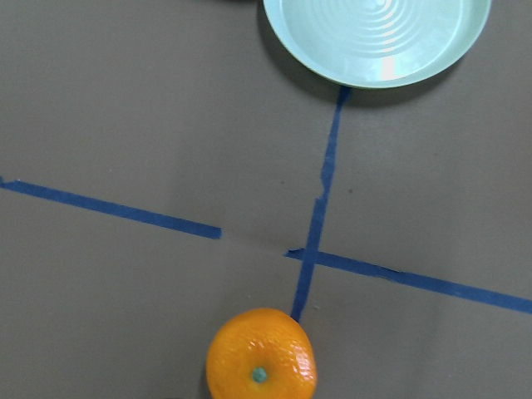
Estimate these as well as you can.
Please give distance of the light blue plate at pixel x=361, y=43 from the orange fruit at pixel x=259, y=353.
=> Around 0.254 metres.
